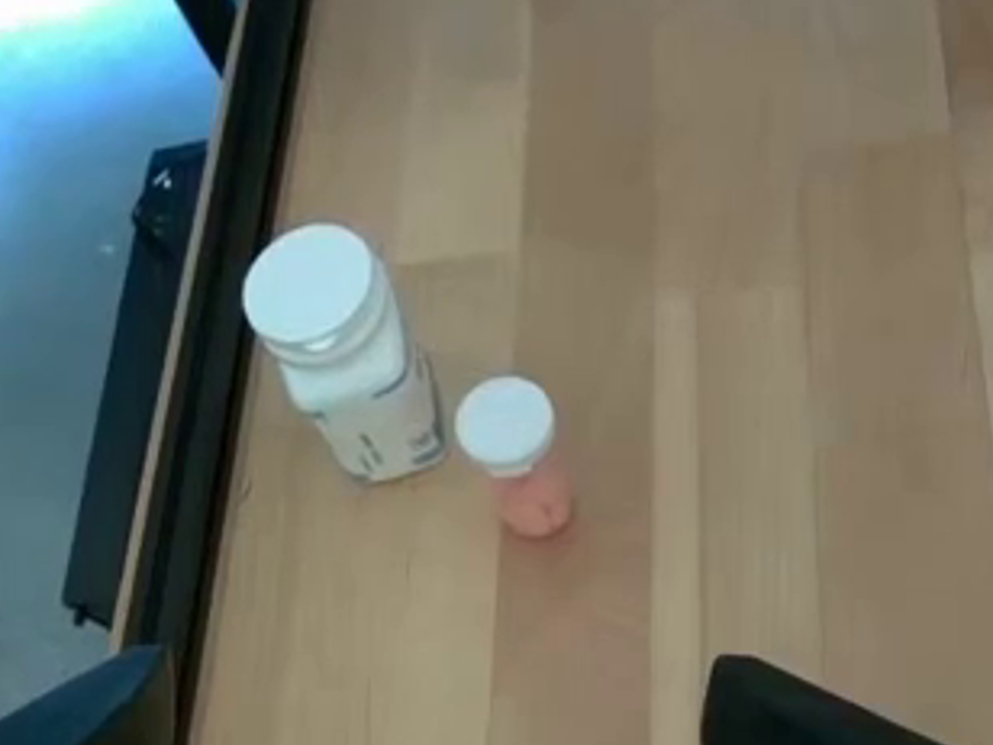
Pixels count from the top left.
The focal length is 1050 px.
How wide is the white bottle at column 320, row 298 from the gripper's point of view (centimetres)? Use a full sentence. To grasp the white bottle at column 320, row 298, the gripper must open about 3.7 centimetres.
Now find how far the small pink bottle at column 507, row 411 is from the white bottle at column 320, row 298. (in centimetres) Use a full sentence. The white bottle at column 320, row 298 and the small pink bottle at column 507, row 411 are 6.0 centimetres apart.
depth of the white bottle at column 320, row 298
(in centimetres) Use a full sentence. Relative to the camera, the white bottle at column 320, row 298 sits at a depth of 28.9 centimetres.
